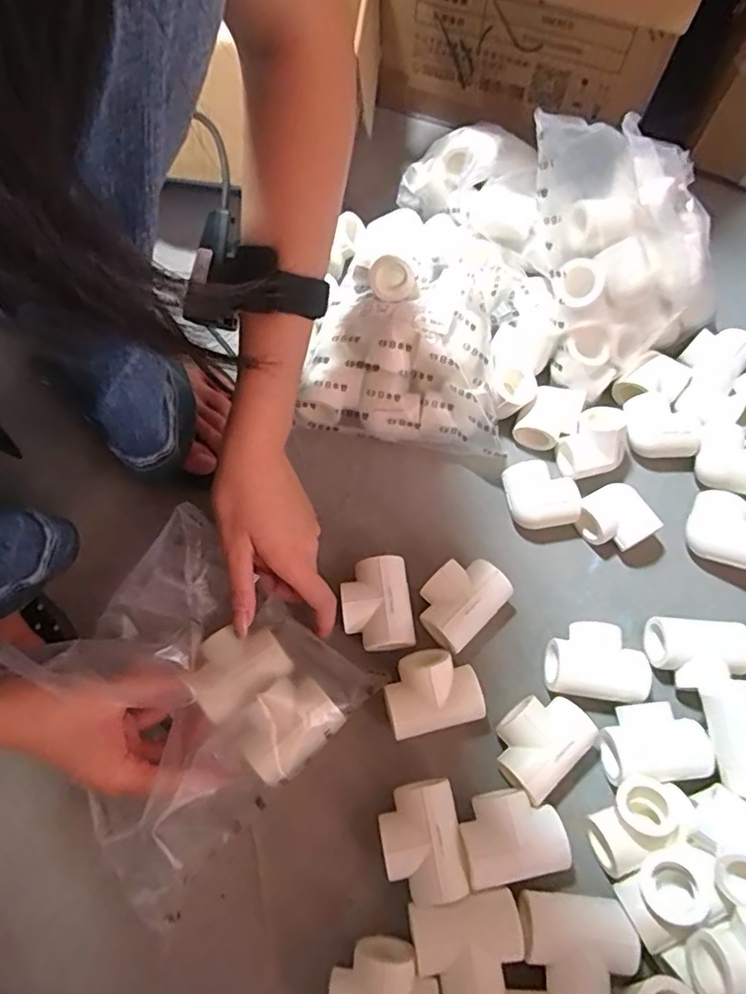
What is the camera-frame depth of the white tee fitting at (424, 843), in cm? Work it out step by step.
Edge pixels: (411, 783), (433, 906)
Physical span across the line of sight ≈ 7.8 cm
Span in pixels = √((433 - 411)² + (906 - 783)²) = 125 px
Focal length ≈ 580 px
Distance from the camera = focal length × physical span / span in pixels = 580 × 7.8 / 125 = 36.2 cm
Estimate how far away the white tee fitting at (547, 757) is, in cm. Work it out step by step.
Edge pixels: (575, 704), (507, 781)
Physical span across the line of sight ≈ 6.9 cm
Span in pixels = √((575 - 507)² + (781 - 704)²) = 103 px
Distance from the camera = focal length × physical span / span in pixels = 580 × 6.9 / 103 = 38.9 cm
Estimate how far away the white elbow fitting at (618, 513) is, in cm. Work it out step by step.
Edge pixels: (592, 492), (636, 546)
Physical span across the line of sight ≈ 5.4 cm
Span in pixels = √((636 - 592)² + (546 - 492)²) = 70 px
Distance from the camera = focal length × physical span / span in pixels = 580 × 5.4 / 70 = 44.7 cm
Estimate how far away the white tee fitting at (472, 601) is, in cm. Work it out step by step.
Edge pixels: (493, 565), (429, 634)
Physical span across the line of sight ≈ 6.9 cm
Span in pixels = √((493 - 429)² + (634 - 565)²) = 94 px
Distance from the camera = focal length × physical span / span in pixels = 580 × 6.9 / 94 = 42.6 cm
